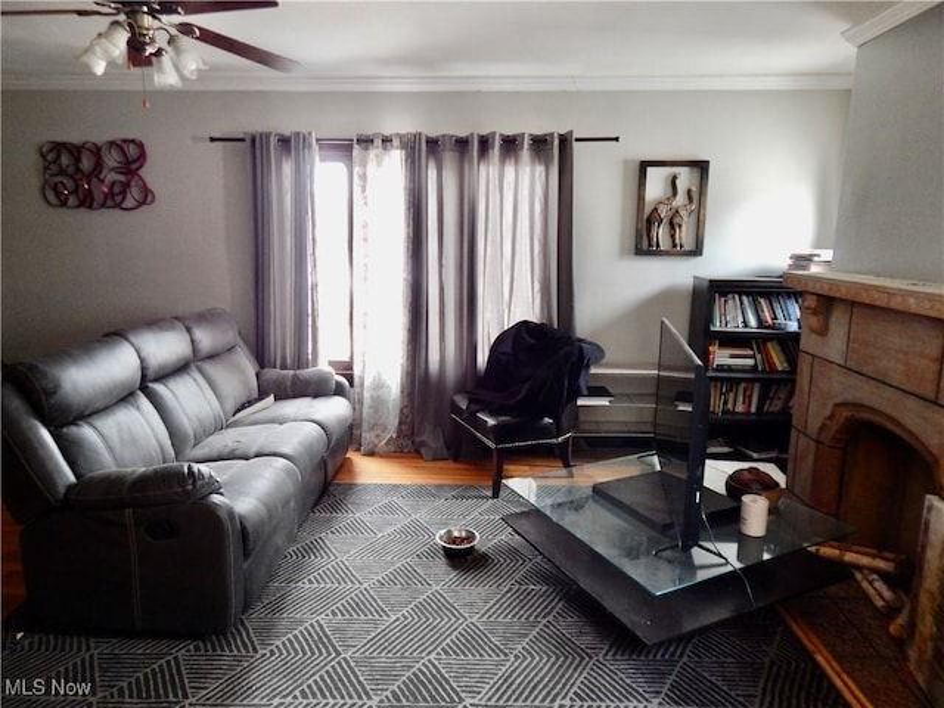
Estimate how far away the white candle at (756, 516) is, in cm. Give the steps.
Edges: (754, 494), (754, 538)
Real size ~ 17.1 cm
Size in the image = 538 - 494 = 44 px
Focal length ~ 580 px
Distance = focal length * real size / size in the image = 580 * 17.1 / 44 = 225.4 cm
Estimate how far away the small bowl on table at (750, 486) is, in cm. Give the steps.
Edges: (725, 480), (783, 491)
Real size ~ 25.3 cm
Size in the image = sqrt((783 - 725)**2 + (491 - 480)**2) = 59 px
Distance = focal length * real size / size in the image = 580 * 25.3 / 59 = 248.7 cm
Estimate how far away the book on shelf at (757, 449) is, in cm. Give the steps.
Edges: (735, 446), (779, 453)
Real size ~ 29.5 cm
Size in the image = sqrt((779 - 735)**2 + (453 - 446)**2) = 45 px
Distance = focal length * real size / size in the image = 580 * 29.5 / 45 = 380.2 cm
